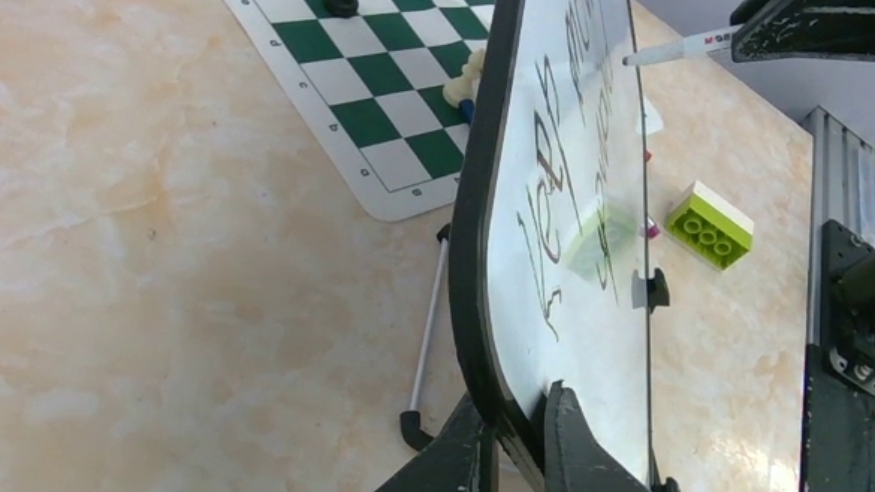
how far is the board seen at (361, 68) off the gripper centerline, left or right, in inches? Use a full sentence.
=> Compared with the fingertips, the board seen at (361, 68) sits off to the side by 4.4 inches left.
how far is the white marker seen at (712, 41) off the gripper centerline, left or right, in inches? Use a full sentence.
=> Compared with the fingertips, the white marker seen at (712, 41) sits off to the side by 3.6 inches right.
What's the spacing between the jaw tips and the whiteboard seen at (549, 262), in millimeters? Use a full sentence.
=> The distance separating the whiteboard seen at (549, 262) from the fingertips is 38 millimeters.
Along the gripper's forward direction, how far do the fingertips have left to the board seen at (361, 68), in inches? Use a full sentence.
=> Counting only the direction the gripper points, the board seen at (361, 68) is ahead of the jaw tips by 13.7 inches.
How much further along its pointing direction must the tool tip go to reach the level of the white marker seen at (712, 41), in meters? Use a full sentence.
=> The fingertips would draw even with the white marker seen at (712, 41) after a forward move of 0.217 meters.
